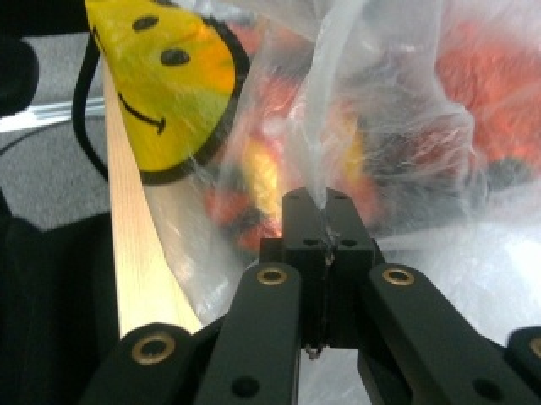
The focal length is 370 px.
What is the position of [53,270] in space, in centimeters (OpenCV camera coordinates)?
(-12.5, 3.9, 21.2)

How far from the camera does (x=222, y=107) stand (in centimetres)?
16.5

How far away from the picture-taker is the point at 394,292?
68 millimetres

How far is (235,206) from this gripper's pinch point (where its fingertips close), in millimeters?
52

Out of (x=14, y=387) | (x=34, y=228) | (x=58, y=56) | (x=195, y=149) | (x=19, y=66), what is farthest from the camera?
(x=58, y=56)

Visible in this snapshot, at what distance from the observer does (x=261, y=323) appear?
2.38 inches

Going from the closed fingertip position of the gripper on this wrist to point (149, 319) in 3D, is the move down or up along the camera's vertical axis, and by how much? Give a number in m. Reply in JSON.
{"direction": "down", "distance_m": 0.050}

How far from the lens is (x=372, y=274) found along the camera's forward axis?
2.92 inches

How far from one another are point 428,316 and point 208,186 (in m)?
0.12

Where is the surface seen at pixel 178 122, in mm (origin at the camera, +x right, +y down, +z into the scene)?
(-41, -36, 165)

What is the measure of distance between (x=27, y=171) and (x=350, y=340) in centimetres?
128.0

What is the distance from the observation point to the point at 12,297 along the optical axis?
22.0 centimetres

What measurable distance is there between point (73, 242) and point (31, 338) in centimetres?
6.0

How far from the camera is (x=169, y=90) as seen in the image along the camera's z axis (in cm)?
16.5

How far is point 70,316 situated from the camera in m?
0.20

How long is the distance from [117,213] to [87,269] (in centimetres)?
3.8

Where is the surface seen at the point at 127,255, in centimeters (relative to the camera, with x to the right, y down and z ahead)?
(-7.7, 2.9, 20.0)

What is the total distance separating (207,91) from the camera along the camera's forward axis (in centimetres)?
16.6

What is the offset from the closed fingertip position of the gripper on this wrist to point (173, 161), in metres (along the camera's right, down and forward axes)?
(-0.054, -0.025, 0.054)

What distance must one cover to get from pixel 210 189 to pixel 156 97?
48 millimetres

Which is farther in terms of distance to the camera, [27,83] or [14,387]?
[27,83]

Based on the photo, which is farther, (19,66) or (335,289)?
(19,66)

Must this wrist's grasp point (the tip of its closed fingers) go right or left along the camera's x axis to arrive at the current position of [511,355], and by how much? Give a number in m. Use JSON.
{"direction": "right", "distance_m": 0.027}

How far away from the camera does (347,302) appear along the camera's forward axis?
81mm

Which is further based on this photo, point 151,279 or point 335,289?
point 151,279

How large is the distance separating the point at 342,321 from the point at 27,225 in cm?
25.0

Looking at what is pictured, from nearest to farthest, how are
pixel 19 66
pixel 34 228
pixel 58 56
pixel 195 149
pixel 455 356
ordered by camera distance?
pixel 455 356 < pixel 195 149 < pixel 34 228 < pixel 19 66 < pixel 58 56
